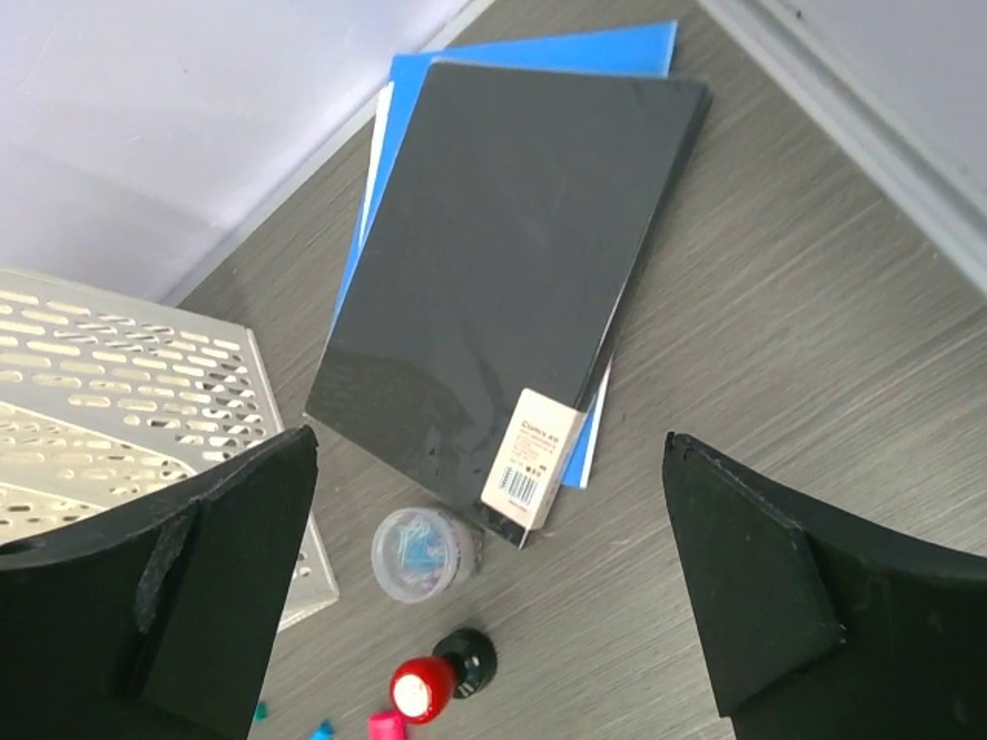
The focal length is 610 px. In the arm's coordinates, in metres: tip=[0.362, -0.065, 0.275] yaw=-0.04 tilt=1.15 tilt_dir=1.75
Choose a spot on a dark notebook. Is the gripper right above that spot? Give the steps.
Dark notebook: at (532, 178)
Where the gripper would land: (670, 481)
Error right in the image: about -0.073 m
Error up in the image: about 0.206 m
Image right, in the arm's axes = (cos(yaw), sin(yaw)) = (cos(-0.04), sin(-0.04)) = (0.999, -0.040)
Image up, in the arm's axes = (-sin(yaw), cos(yaw)) = (0.040, 0.999)
Move = error right * image right + error up * image up = -0.073 * (0.999, -0.040) + 0.206 * (0.040, 0.999) = (-0.065, 0.209) m
Target = tip + move = (0.362, -0.065) + (-0.065, 0.209) = (0.297, 0.144) m
Distance to move = sqrt((-0.065)^2 + 0.209^2) = 0.219 m
Lined up (within 0.02 m)? 0.219 >= 0.02, so no
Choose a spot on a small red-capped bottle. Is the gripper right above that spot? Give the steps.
Small red-capped bottle: at (460, 666)
Where the gripper would land: (670, 481)
Error right in the image: about -0.133 m
Error up in the image: about -0.115 m
Image right, in the arm's axes = (cos(yaw), sin(yaw)) = (cos(-0.04), sin(-0.04)) = (0.999, -0.040)
Image up, in the arm's axes = (-sin(yaw), cos(yaw)) = (0.040, 0.999)
Move = error right * image right + error up * image up = -0.133 * (0.999, -0.040) + (-0.115) * (0.040, 0.999) = (-0.137, -0.110) m
Target = tip + move = (0.362, -0.065) + (-0.137, -0.110) = (0.225, -0.175) m
Distance to move = sqrt((-0.137)^2 + (-0.110)^2) = 0.176 m
Lined up (within 0.02 m)? 0.176 >= 0.02, so no
